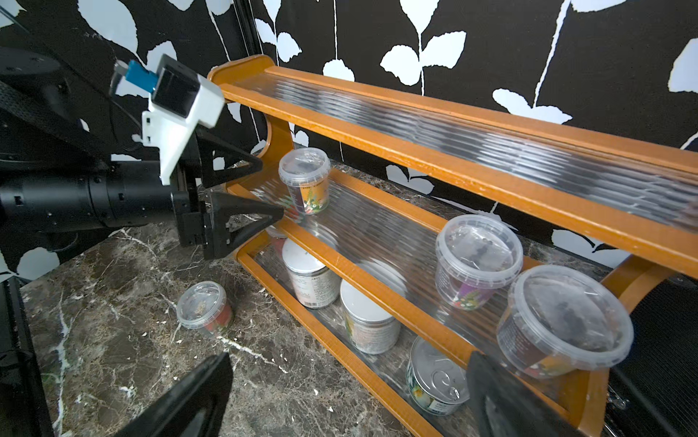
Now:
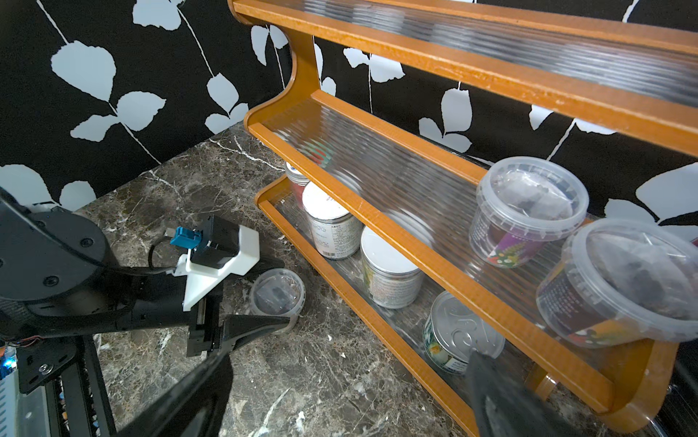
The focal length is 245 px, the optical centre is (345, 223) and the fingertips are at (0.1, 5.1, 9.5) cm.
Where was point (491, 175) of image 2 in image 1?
[445, 231]
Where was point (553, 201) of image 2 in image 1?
[497, 252]
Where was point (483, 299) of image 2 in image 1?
[452, 342]
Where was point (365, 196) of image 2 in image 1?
[341, 250]
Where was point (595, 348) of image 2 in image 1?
[549, 378]
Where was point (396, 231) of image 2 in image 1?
[370, 283]
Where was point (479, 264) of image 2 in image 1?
[446, 308]
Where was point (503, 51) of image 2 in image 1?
[440, 139]
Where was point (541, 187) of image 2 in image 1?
[486, 240]
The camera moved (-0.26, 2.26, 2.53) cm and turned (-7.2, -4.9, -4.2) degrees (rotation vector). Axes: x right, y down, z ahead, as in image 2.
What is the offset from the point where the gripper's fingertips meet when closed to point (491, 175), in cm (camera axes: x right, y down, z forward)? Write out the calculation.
In image 1: (445, 231)
Lens distortion: small, but non-square pixels can throw off triangulation
Depth ≈ 19.1 cm
Right of the camera = (x - centre x) × depth / focal length = (491 - 345) × 19.1 / 245 = 11.4 cm
Down from the camera = (y - centre y) × depth / focal length = (175 - 223) × 19.1 / 245 = -3.7 cm
From the fingertips = (right, down, depth) - fingertips = (11.4, -3.7, 19.1) - (0.1, 5.1, 9.5) = (11.3, -8.8, 9.6) cm
If I closed now, would that point be between the fingertips? no
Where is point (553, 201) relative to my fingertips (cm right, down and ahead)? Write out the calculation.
In image 1: (497, 252)
Lens distortion: small, but non-square pixels can throw off triangulation
Depth ≈ 18.0 cm
Right of the camera ≈ 15.4 cm
Down from the camera ≈ -1.5 cm
From the fingertips = (right, down, depth) - fingertips = (15.4, -1.5, 18.0) - (0.1, 5.1, 9.5) = (15.3, -6.6, 8.5) cm
If I closed now, would that point be between the fingertips? no
